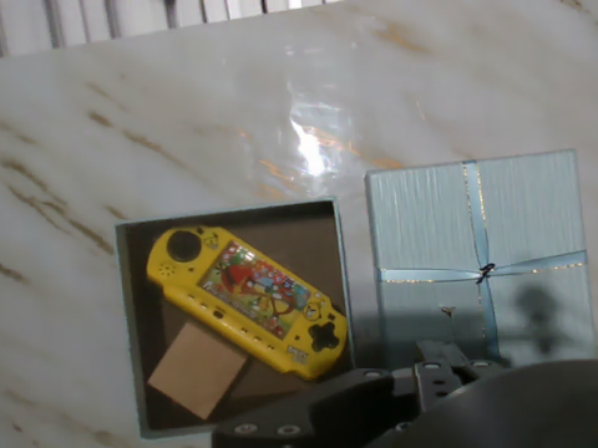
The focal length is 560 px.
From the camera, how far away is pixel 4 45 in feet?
1.462

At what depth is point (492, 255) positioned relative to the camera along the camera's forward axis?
397 millimetres

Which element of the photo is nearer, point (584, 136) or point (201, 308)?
point (201, 308)

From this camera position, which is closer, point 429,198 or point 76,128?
point 429,198

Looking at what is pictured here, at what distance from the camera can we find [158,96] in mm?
439

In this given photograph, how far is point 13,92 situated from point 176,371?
24.6 cm

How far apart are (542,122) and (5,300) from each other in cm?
43.3

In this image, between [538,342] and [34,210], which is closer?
[538,342]

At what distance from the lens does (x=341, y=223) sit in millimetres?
434

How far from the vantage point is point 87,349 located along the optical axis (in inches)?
17.54

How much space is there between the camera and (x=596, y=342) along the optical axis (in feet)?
1.386

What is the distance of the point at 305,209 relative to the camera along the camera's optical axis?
431 millimetres

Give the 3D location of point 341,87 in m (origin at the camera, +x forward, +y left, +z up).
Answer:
(0.431, -0.033, 0.105)

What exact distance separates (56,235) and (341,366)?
0.782 feet

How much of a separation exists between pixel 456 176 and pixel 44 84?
31.7 centimetres

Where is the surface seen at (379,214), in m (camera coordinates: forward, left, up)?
(0.401, -0.058, 0.007)

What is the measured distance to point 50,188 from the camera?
44.6cm

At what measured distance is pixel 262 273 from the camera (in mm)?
422

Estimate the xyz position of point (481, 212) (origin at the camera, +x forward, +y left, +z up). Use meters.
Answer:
(0.395, -0.131, 0.008)

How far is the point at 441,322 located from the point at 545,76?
205 millimetres

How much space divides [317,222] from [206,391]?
145 millimetres
